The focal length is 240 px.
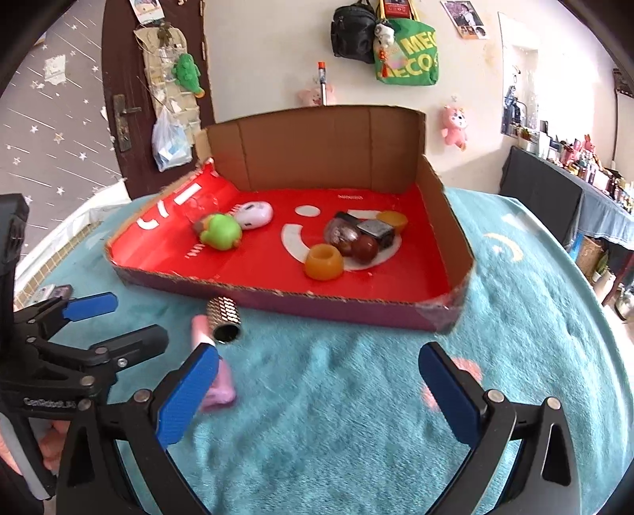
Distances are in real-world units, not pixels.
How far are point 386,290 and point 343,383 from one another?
91mm

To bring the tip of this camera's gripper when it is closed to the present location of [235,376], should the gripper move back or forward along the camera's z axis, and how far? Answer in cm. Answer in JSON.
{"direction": "forward", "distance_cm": 2.6}

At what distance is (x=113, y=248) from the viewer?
0.689 feet

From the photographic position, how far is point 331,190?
37.4 cm

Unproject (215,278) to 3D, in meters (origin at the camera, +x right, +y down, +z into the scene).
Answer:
(-0.103, 0.003, 0.230)

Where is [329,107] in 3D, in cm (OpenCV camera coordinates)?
(1.7, -23.9, 28.8)

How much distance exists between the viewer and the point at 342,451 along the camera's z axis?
0.11 m

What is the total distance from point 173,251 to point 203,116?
1303 mm

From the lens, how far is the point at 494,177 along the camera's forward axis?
1146 mm

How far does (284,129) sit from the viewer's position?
324mm

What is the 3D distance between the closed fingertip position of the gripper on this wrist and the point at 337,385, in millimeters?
42

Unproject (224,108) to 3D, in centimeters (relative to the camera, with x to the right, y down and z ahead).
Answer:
(-57.7, -103.0, 116.4)

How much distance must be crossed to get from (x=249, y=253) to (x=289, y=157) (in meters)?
0.19

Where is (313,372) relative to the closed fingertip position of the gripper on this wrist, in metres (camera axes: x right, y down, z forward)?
(-0.004, 0.030, 0.027)

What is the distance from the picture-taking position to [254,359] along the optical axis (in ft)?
0.54

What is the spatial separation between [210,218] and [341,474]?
0.27 metres

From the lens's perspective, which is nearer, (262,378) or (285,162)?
(262,378)

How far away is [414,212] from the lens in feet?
0.94

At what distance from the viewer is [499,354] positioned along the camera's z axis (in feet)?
0.47

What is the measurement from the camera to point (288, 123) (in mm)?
315

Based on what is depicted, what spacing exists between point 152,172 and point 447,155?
1.55 metres

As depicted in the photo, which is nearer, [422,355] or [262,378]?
[422,355]

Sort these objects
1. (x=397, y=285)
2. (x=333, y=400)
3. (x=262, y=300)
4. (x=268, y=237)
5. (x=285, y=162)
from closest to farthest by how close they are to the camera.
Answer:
(x=333, y=400) → (x=262, y=300) → (x=397, y=285) → (x=268, y=237) → (x=285, y=162)

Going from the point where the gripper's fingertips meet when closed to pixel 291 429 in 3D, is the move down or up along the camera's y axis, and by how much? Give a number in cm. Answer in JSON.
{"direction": "down", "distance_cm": 5.7}

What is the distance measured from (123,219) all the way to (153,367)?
47.1 centimetres

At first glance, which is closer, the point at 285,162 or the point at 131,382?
the point at 131,382

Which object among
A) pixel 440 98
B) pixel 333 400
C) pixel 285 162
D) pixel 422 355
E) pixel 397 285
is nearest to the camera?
pixel 422 355
